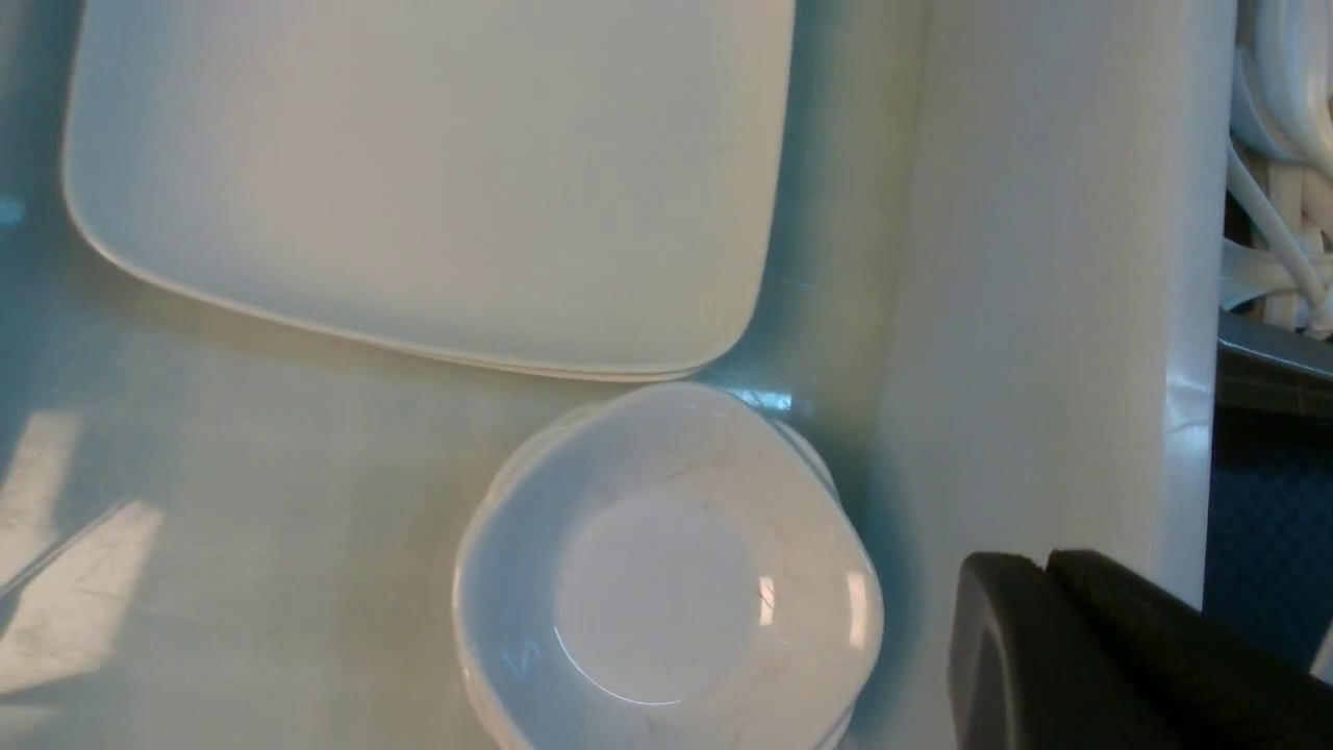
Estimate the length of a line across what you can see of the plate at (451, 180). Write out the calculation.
Actual span ≈ 23.7 cm
Edges: (66, 190), (775, 190)
Apparent span = 775 - 66 = 709 px
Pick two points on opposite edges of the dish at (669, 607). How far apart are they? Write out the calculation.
Actual span ≈ 13.5 cm
Edges: (457, 566), (870, 566)
Apparent span = 870 - 457 = 413 px
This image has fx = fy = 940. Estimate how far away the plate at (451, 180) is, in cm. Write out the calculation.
Depth = focal length · actual span / apparent span = 940 · 23.7 / 709 = 31.4 cm
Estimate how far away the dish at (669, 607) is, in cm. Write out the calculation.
Depth = focal length · actual span / apparent span = 940 · 13.5 / 413 = 30.7 cm
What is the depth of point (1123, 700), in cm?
8.8
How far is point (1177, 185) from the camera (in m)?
0.264
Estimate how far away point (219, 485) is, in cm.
32.5
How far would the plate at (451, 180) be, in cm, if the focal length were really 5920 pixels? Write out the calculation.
Depth = focal length · actual span / apparent span = 5920 · 23.7 / 709 = 197.9 cm
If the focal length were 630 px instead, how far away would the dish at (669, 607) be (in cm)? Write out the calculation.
Depth = focal length · actual span / apparent span = 630 · 13.5 / 413 = 20.6 cm
